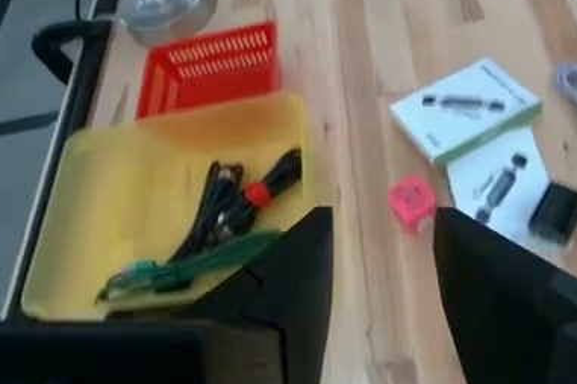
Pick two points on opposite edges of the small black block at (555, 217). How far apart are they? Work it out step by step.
Real size ≈ 4.3 cm
Endpoints: (545, 239), (569, 188)
Size in pixels = √((569 - 545)² + (239 - 188)²) = 56 px
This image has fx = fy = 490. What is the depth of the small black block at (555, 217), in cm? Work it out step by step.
Distance = focal length · real size / size in pixels = 490 · 4.3 / 56 = 37.6 cm
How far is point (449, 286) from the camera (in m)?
0.09
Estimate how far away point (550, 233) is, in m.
0.38
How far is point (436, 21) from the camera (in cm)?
56.5
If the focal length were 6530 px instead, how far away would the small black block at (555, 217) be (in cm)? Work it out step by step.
Distance = focal length · real size / size in pixels = 6530 · 4.3 / 56 = 501.4 cm
